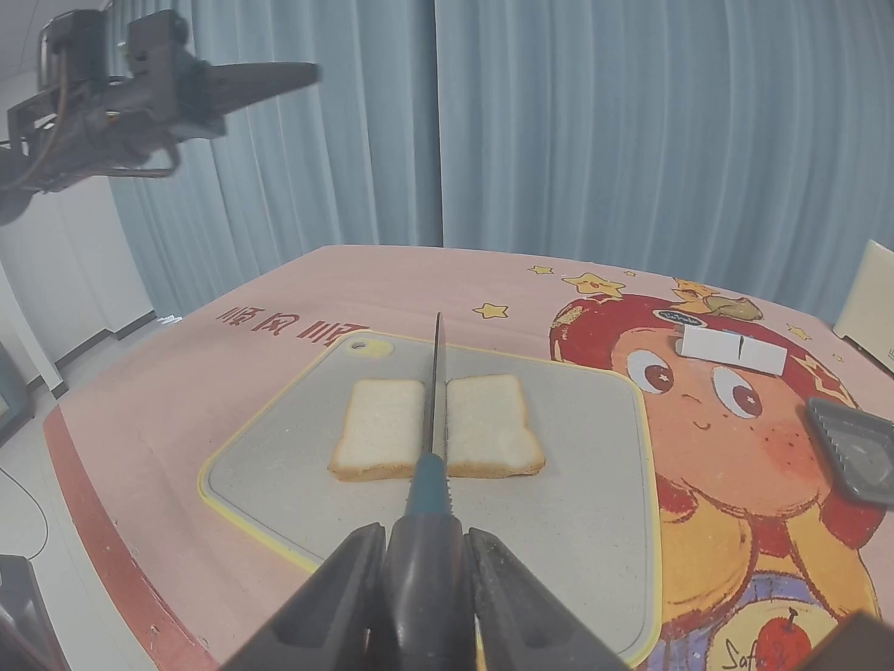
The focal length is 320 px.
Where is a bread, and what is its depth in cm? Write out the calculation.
Position in the image: (490, 436)
Opposite edges: (448, 426), (527, 425)
Size in the image = sqrt((527 - 448)^2 + (426 - 425)^2) = 79 px
Real size: about 4.6 cm
Distance = focal length * real size / size in the image = 320 * 4.6 / 79 = 18.6 cm
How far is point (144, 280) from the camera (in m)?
2.253
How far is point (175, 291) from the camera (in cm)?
208.1
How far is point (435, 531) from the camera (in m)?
0.074
